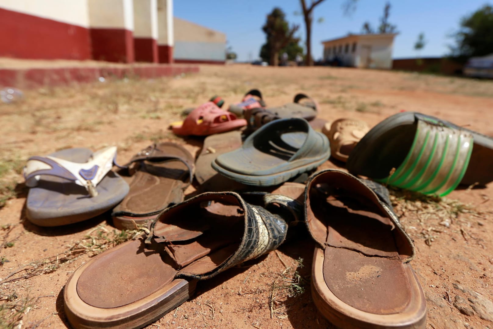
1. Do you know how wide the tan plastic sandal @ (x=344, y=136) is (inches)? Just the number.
3.9
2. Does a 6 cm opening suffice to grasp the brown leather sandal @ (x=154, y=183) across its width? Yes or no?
No.
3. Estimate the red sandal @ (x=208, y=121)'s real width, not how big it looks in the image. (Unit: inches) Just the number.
3.0
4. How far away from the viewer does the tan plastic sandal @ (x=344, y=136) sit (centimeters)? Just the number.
77.0
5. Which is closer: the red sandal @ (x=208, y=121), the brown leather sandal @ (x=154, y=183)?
brown leather sandal
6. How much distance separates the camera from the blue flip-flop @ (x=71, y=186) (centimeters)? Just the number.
57.2
